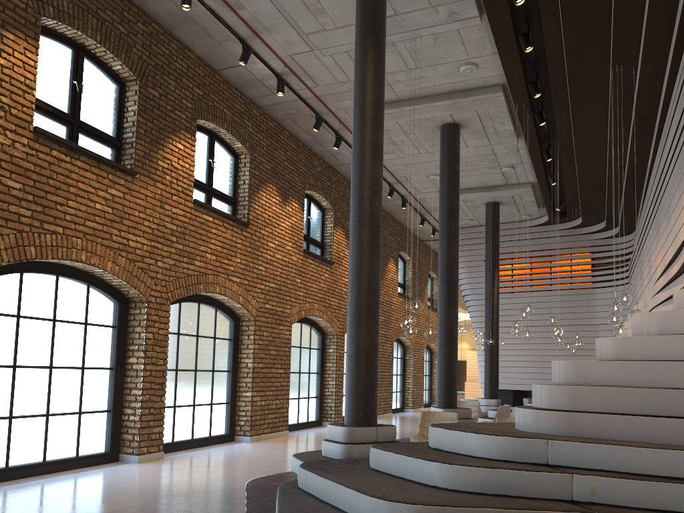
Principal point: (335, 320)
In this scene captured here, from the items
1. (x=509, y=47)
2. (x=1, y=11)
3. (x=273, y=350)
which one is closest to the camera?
(x=1, y=11)

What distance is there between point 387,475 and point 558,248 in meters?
15.4

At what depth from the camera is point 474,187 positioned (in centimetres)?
1519

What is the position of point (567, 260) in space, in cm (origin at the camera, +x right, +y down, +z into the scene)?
(752, -192, 1907)

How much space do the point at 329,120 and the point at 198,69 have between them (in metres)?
3.01

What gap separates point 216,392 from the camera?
33.5ft

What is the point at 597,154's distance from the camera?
462 inches

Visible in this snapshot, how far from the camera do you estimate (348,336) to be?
265 inches

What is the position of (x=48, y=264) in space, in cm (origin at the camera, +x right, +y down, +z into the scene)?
(-340, -66, 699)

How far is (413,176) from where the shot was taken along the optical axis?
1450 cm

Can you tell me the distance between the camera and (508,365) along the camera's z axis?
18579mm

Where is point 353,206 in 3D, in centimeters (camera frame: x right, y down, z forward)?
(21, -132, 684)

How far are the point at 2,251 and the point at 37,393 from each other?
176cm

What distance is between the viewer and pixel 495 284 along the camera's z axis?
15739mm

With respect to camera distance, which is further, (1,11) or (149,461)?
(149,461)

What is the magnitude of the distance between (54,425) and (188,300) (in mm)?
2997

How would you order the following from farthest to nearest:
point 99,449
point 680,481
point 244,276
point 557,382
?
point 244,276 > point 99,449 > point 557,382 > point 680,481

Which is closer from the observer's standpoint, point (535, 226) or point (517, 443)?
point (517, 443)

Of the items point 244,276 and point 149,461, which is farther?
point 244,276

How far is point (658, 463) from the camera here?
3503 millimetres

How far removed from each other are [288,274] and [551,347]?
964 cm

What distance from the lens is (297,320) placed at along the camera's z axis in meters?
12.3

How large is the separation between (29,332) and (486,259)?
1199cm
